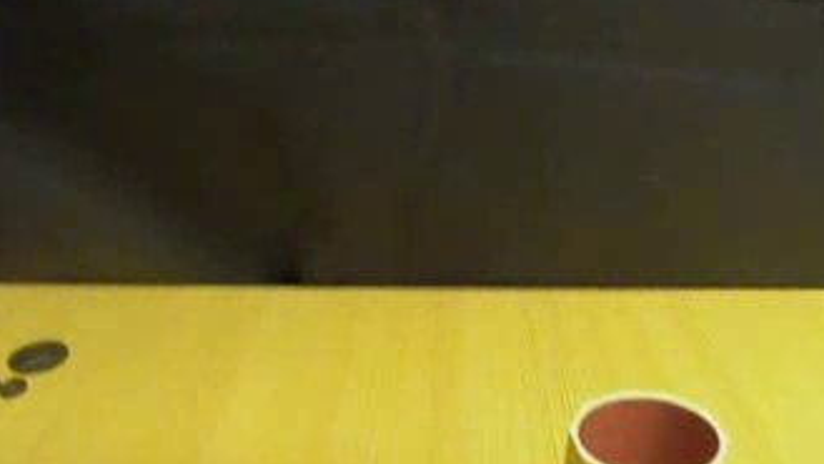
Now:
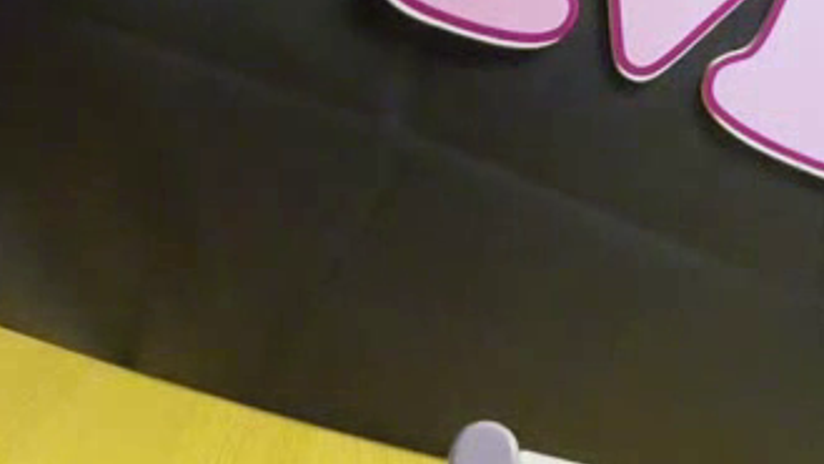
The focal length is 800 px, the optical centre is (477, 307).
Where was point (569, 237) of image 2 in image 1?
[614, 93]
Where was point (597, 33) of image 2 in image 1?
out of view
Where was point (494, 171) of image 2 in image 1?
[534, 59]
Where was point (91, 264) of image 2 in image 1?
[244, 216]
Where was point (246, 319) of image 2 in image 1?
[381, 224]
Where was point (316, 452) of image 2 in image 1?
[471, 313]
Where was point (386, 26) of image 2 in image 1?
out of view
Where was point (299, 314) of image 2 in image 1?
[421, 209]
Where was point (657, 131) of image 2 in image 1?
out of view
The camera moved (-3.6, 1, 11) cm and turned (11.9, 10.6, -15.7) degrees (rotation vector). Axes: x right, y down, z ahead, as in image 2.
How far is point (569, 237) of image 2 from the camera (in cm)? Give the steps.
In image 1: (614, 93)
Lens distortion: too large to triangulate
Depth by eye ~ 49.6 cm
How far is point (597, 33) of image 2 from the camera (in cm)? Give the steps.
In image 1: out of view, so can't triangulate
Depth by eye ~ 43.7 cm
